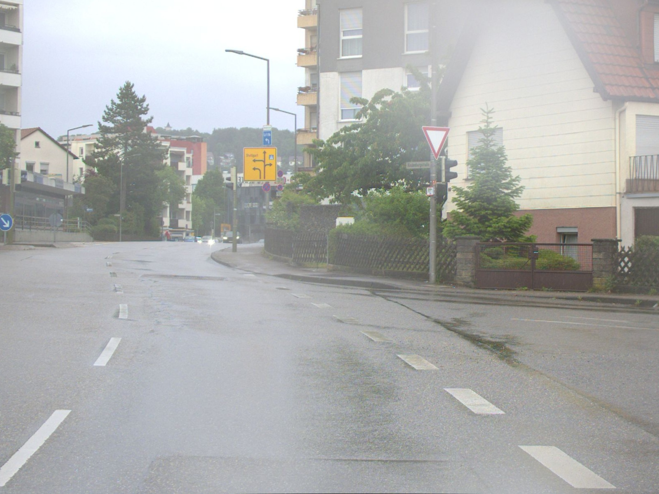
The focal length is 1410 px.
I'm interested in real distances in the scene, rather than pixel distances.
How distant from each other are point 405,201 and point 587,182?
513cm

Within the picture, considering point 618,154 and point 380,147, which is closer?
point 618,154

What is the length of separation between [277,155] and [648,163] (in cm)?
3145

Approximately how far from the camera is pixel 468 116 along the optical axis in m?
38.6

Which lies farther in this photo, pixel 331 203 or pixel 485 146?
pixel 331 203

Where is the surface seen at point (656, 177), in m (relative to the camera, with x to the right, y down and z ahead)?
(7.57, -1.61, 32.55)

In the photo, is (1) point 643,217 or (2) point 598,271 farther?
(1) point 643,217

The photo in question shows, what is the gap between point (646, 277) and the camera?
2838 centimetres

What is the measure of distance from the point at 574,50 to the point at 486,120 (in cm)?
416

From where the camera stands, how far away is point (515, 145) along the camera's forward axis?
1268 inches

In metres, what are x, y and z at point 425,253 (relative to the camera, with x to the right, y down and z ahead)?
(2.21, 0.16, 32.62)

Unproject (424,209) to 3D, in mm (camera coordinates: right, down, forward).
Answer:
(2437, -950, 36250)

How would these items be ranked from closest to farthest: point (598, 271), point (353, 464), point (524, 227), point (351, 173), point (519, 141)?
point (353, 464) → point (598, 271) → point (524, 227) → point (519, 141) → point (351, 173)

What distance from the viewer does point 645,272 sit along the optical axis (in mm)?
28956

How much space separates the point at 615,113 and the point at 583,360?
61.4ft

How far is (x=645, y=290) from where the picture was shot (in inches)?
1109

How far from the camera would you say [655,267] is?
28.6 m

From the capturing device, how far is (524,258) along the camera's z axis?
103 ft

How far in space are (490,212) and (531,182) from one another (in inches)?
168

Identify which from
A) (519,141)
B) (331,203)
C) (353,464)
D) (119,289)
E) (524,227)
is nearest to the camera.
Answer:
(353,464)

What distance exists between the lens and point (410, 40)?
63052mm

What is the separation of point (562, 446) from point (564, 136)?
25.6 m

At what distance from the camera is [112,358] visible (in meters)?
14.4
